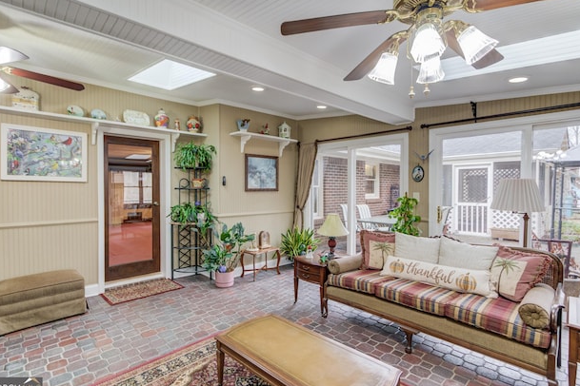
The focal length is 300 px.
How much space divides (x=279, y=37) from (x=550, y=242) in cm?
372

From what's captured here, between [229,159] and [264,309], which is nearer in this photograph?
[264,309]

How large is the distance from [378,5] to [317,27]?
2.28 ft

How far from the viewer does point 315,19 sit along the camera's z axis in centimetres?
157

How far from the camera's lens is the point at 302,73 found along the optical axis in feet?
8.88

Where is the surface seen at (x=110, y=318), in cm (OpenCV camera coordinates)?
(-196, 136, 325)

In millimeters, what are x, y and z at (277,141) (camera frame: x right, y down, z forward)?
(-220, -915, 5328)

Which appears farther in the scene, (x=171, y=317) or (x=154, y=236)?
(x=154, y=236)

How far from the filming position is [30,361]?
2443 millimetres

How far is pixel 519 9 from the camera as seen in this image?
6.76 feet

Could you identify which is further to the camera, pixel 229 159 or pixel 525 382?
pixel 229 159

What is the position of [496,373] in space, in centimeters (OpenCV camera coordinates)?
(163, 142, 239)

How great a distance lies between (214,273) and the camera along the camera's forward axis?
14.9ft

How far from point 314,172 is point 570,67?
3805mm

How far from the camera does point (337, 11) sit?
2092mm

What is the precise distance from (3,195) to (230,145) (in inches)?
109

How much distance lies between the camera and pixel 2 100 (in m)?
3.24

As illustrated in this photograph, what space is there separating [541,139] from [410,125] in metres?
1.49

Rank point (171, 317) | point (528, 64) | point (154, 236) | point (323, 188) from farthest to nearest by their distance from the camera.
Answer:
1. point (323, 188)
2. point (154, 236)
3. point (171, 317)
4. point (528, 64)

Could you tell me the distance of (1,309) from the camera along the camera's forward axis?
2.84m

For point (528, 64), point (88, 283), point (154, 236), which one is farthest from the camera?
point (154, 236)

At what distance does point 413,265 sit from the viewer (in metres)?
2.98

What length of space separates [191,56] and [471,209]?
3.90 m
